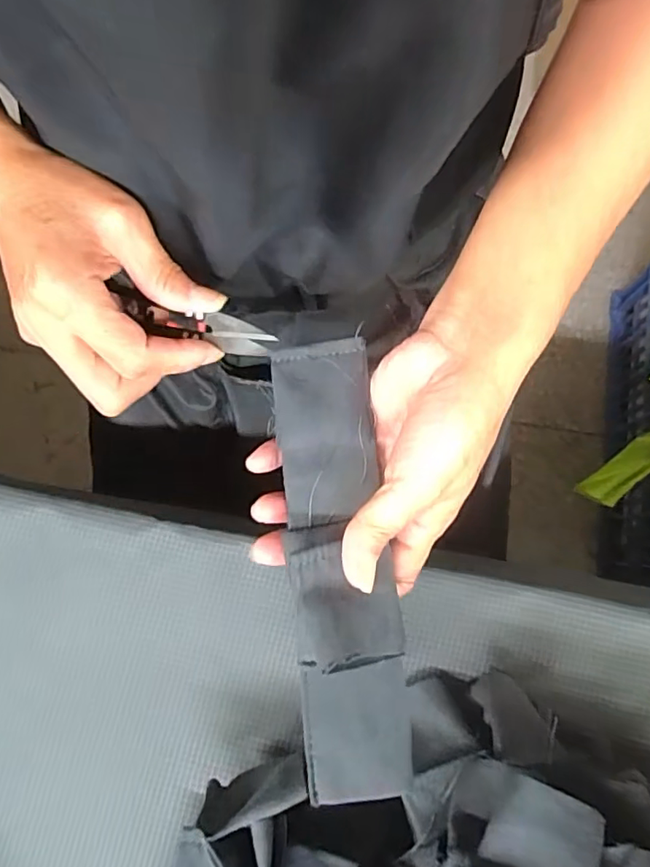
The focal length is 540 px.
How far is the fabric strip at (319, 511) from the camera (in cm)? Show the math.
Opposite edges: (322, 343), (365, 800)
True size ≈ 20.0 cm
Size in pixels = √((365 − 322)² + (800 − 343)²) = 459 px
Depth = focal length × true size / size in pixels = 540 × 20.0 / 459 = 23.5 cm
